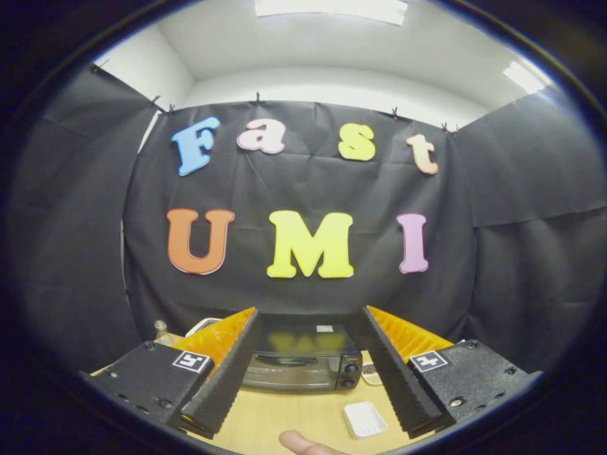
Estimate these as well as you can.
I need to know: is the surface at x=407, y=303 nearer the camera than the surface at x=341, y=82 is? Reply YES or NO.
YES
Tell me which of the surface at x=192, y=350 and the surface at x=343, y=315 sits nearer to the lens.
That would be the surface at x=192, y=350.
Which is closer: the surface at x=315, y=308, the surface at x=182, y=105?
The surface at x=315, y=308 is in front.
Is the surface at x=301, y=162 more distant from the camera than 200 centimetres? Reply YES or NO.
NO
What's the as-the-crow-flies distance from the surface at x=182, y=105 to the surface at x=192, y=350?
It comes to 158.1 centimetres.
